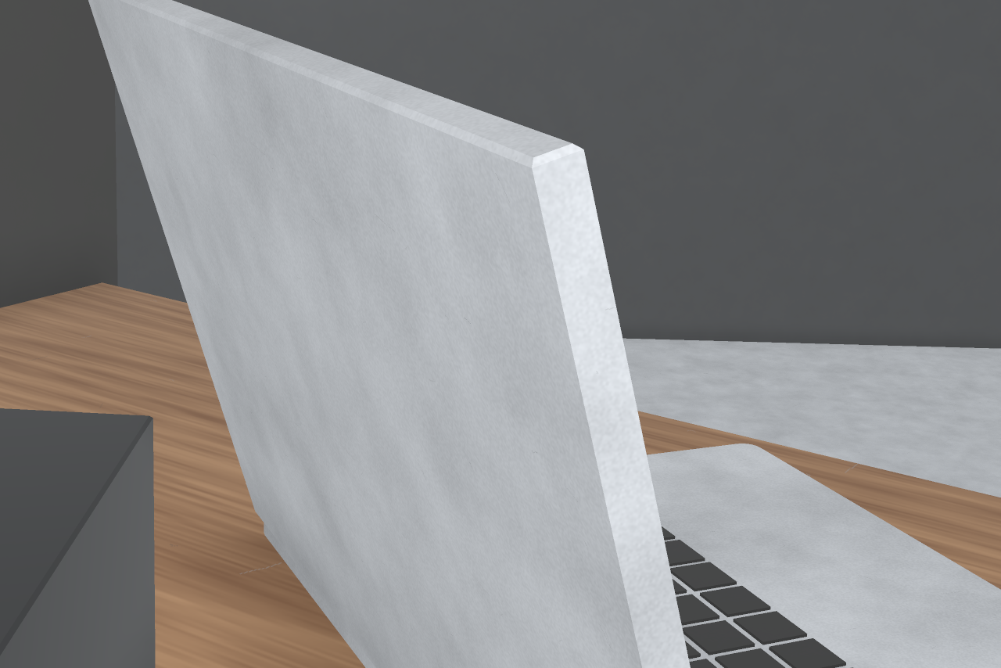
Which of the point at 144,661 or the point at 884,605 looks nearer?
the point at 144,661

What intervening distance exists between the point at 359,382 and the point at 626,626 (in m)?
0.116

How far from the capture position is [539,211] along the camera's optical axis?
20.6cm

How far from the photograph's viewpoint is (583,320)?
8.40 inches

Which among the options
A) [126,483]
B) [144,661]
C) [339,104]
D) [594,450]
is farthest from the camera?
[144,661]

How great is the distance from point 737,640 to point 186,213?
206 millimetres

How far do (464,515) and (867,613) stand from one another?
229 mm

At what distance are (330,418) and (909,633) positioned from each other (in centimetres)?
20.5

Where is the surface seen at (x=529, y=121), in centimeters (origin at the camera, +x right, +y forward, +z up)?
(5.7, 304.6, 42.2)

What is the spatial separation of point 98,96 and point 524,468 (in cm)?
63.8

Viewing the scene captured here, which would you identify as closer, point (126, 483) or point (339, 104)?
point (339, 104)

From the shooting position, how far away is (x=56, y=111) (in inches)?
31.78

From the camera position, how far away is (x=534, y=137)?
213mm

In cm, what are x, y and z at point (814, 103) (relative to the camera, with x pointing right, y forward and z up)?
(63.2, 308.8, 46.4)

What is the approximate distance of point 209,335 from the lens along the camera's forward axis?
494 mm

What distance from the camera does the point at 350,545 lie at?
40.8cm

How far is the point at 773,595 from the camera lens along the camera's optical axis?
0.490 m

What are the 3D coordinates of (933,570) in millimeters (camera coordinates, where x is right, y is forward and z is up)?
(146, 516, -80)

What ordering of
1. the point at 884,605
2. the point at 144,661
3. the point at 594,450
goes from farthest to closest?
1. the point at 884,605
2. the point at 144,661
3. the point at 594,450

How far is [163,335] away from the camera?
76.9 centimetres

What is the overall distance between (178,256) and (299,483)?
0.095 metres

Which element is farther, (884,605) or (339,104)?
(884,605)

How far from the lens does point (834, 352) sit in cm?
317.8
